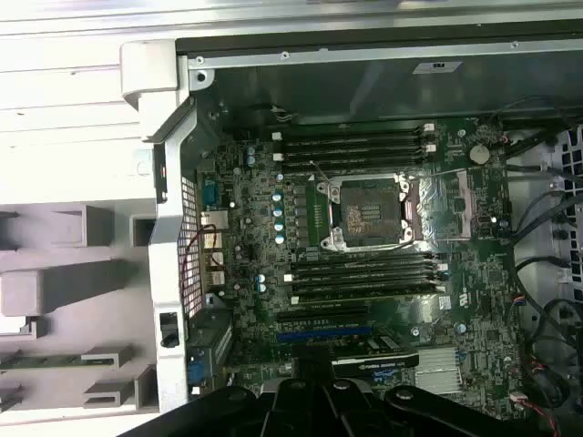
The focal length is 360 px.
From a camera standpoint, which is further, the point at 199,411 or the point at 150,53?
the point at 150,53

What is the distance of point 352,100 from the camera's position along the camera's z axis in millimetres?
306

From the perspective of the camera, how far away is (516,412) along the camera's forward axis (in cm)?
35.7

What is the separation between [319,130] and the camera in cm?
36.2

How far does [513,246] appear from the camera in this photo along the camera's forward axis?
34.7 cm

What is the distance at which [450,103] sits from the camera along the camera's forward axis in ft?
1.08

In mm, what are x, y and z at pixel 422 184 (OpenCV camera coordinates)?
(132, -39, 362)

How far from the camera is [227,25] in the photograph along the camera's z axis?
382 mm

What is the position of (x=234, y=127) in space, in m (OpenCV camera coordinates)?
(-0.056, -0.093, 0.352)

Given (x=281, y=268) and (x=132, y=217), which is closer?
(x=132, y=217)

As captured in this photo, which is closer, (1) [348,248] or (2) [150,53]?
(2) [150,53]

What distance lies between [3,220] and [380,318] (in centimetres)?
39.3

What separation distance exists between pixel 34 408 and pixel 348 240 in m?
0.35

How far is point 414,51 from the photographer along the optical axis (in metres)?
0.21

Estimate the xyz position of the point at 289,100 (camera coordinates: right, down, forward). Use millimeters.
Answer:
(-2, -100, 295)

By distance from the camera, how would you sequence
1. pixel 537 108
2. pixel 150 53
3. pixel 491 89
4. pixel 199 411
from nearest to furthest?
pixel 199 411, pixel 150 53, pixel 491 89, pixel 537 108

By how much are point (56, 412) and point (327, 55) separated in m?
0.42

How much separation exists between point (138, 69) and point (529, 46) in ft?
0.77

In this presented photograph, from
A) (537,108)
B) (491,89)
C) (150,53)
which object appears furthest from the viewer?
(537,108)

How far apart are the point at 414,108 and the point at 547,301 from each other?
0.25 meters

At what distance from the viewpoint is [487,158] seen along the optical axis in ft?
1.18

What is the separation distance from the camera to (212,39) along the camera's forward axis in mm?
209

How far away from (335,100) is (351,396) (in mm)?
249
